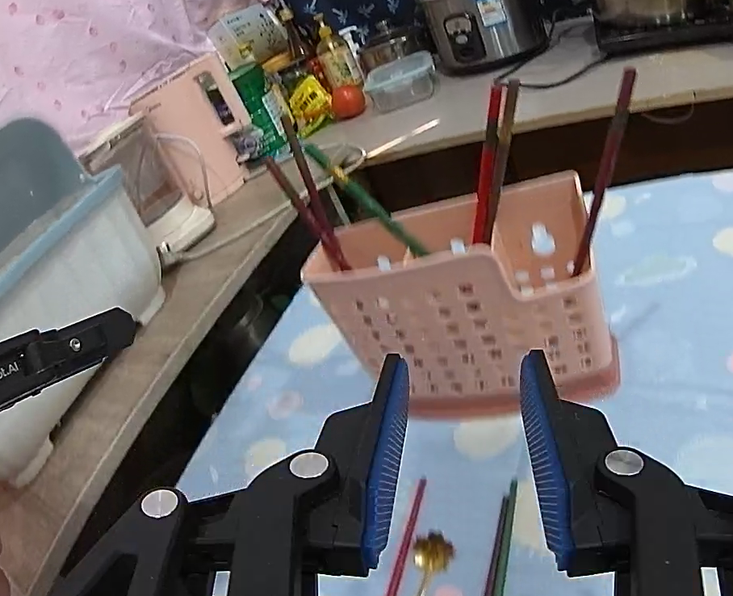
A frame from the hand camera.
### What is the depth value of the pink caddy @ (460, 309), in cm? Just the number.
29.9

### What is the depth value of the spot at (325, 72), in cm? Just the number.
114.5

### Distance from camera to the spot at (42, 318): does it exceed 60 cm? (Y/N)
N

